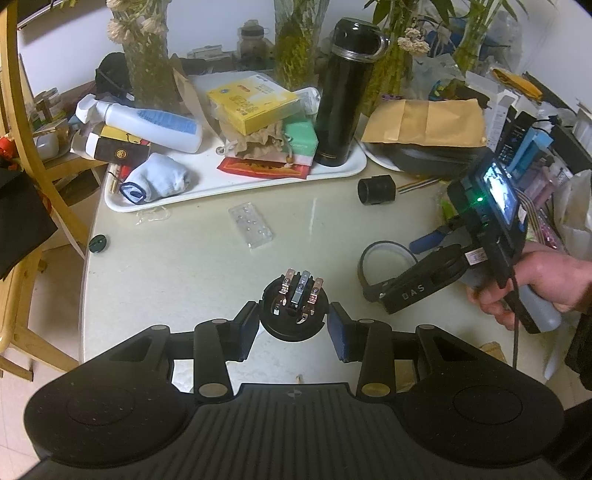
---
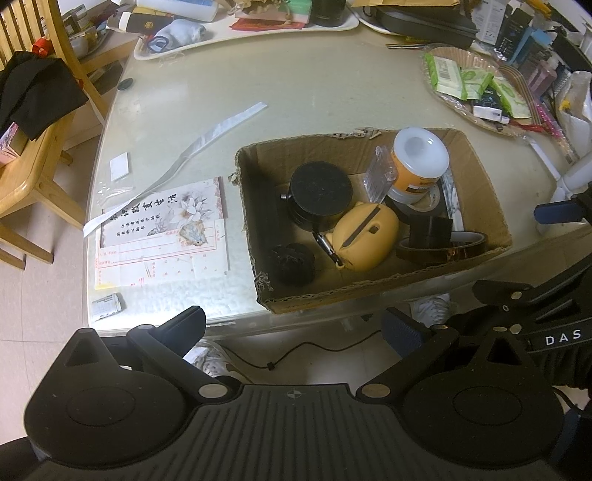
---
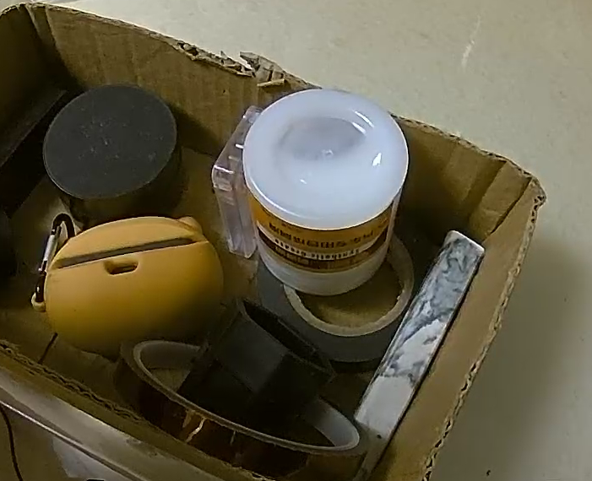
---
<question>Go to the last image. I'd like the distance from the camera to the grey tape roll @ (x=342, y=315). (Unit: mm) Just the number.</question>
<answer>245</answer>
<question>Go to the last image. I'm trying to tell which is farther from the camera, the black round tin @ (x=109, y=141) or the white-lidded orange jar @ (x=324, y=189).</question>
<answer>black round tin</answer>
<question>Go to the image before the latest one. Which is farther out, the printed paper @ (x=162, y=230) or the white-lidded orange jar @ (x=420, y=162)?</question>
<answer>printed paper</answer>
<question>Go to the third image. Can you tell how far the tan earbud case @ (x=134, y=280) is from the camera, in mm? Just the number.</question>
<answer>223</answer>
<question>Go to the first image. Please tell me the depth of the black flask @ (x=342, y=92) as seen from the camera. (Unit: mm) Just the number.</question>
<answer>331</answer>
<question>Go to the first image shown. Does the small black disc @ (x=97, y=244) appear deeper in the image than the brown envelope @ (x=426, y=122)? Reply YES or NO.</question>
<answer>NO</answer>
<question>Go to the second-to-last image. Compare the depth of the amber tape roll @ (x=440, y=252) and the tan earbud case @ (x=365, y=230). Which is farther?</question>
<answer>tan earbud case</answer>
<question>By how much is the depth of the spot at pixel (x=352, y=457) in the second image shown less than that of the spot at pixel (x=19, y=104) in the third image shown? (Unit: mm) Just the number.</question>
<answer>233</answer>
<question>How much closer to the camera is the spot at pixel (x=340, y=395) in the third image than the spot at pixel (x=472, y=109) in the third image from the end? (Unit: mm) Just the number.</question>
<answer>104</answer>
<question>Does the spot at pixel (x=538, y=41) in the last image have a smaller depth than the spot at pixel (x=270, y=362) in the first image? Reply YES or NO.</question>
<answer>NO</answer>
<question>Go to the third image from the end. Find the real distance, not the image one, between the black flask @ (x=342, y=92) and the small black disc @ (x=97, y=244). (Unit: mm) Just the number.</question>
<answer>398</answer>
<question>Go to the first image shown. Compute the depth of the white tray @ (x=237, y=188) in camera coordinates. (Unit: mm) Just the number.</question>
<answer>370</answer>
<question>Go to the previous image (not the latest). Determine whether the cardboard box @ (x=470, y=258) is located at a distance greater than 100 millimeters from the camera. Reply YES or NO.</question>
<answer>YES</answer>
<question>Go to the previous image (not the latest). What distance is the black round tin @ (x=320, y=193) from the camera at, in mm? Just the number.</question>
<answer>236</answer>
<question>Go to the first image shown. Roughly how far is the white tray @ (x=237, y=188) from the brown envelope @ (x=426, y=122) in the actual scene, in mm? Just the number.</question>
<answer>312</answer>
